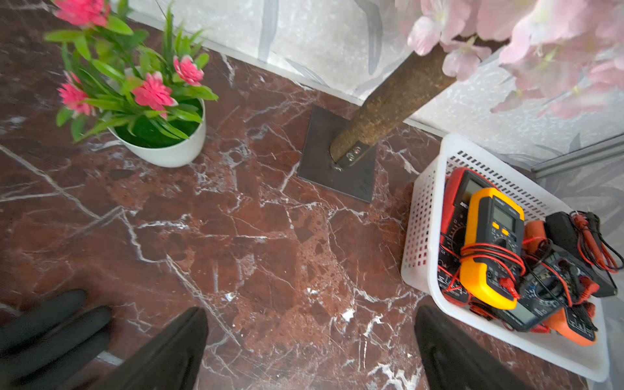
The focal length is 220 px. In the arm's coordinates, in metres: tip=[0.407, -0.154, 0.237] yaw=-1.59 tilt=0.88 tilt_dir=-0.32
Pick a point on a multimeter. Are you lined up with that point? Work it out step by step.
Multimeter: at (495, 226)
Where the gripper would land if lowered vertically: (253, 292)
Gap right in the picture ≈ 0.289 m
Gap up in the picture ≈ 0.077 m
Picture right, in the arm's axes = (cos(yaw), sin(yaw)) = (cos(-1.59), sin(-1.59)) = (-0.019, -1.000)
Picture up, in the arm's axes = (-sin(yaw), cos(yaw)) = (1.000, -0.019)
Move = gap right * picture right + gap up * picture up = 0.289 * (-0.019, -1.000) + 0.077 * (1.000, -0.019) = (0.072, -0.290) m
New position = tip + move = (0.407, -0.154) + (0.072, -0.290) = (0.479, -0.444) m
Distance to move = sqrt(0.072^2 + (-0.290)^2) = 0.299 m
Lined up (within 0.02 m)? 0.299 >= 0.02, so no
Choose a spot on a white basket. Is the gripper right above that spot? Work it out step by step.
White basket: at (423, 220)
Where the gripper would land if lowered vertically: (253, 292)
Gap right in the picture ≈ 0.249 m
Gap up in the picture ≈ 0.099 m
Picture right, in the arm's axes = (cos(yaw), sin(yaw)) = (cos(-1.59), sin(-1.59)) = (-0.019, -1.000)
Picture up, in the arm's axes = (-sin(yaw), cos(yaw)) = (1.000, -0.019)
Move = gap right * picture right + gap up * picture up = 0.249 * (-0.019, -1.000) + 0.099 * (1.000, -0.019) = (0.094, -0.251) m
New position = tip + move = (0.407, -0.154) + (0.094, -0.251) = (0.501, -0.405) m
Distance to move = sqrt(0.094^2 + (-0.251)^2) = 0.268 m
Lined up (within 0.02 m)? 0.268 >= 0.02, so no
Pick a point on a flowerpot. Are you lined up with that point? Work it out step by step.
Flowerpot: at (174, 156)
Where the gripper would land if lowered vertically: (253, 292)
Gap right in the picture ≈ -0.109 m
Gap up in the picture ≈ 0.141 m
Picture right, in the arm's axes = (cos(yaw), sin(yaw)) = (cos(-1.59), sin(-1.59)) = (-0.019, -1.000)
Picture up, in the arm's axes = (-sin(yaw), cos(yaw)) = (1.000, -0.019)
Move = gap right * picture right + gap up * picture up = -0.109 * (-0.019, -1.000) + 0.141 * (1.000, -0.019) = (0.143, 0.106) m
New position = tip + move = (0.407, -0.154) + (0.143, 0.106) = (0.550, -0.048) m
Distance to move = sqrt(0.143^2 + 0.106^2) = 0.178 m
Lined up (within 0.02 m)? 0.178 >= 0.02, so no
